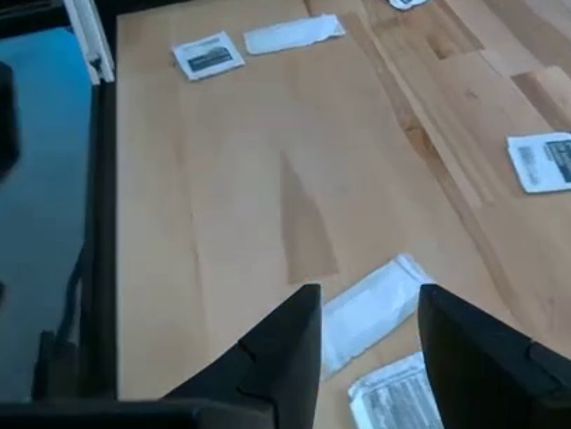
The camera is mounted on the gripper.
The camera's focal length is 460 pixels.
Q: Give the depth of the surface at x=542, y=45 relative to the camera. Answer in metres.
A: Its depth is about 0.366 metres.
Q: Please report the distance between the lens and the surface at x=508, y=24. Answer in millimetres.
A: The camera is 389 millimetres from the surface at x=508, y=24.
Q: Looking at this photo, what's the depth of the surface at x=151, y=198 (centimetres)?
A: It's roughly 32.3 centimetres from the lens.
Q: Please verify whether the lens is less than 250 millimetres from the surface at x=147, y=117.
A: No
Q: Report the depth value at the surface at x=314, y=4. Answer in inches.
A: 17.4 inches or so.
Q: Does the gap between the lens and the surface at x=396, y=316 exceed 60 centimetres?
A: No
